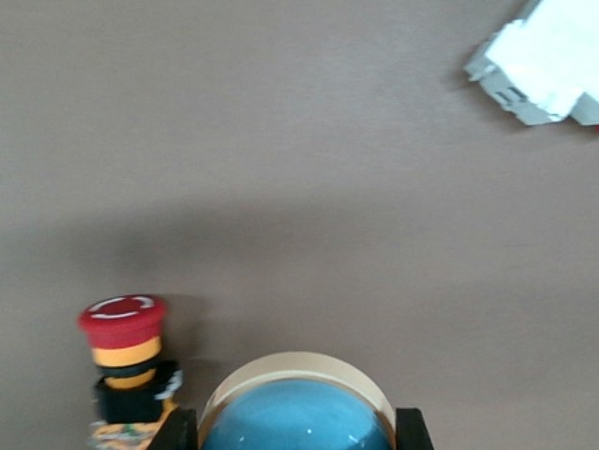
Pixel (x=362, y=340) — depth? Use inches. ~10.4 inches.
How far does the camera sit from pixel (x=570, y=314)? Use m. ~0.259 meters.
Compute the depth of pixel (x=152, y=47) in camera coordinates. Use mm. ~253 millimeters.
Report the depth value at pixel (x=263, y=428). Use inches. ~5.0 inches.
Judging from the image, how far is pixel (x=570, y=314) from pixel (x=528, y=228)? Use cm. ~5.0 centimeters.
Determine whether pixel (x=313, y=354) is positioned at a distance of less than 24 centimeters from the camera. Yep.
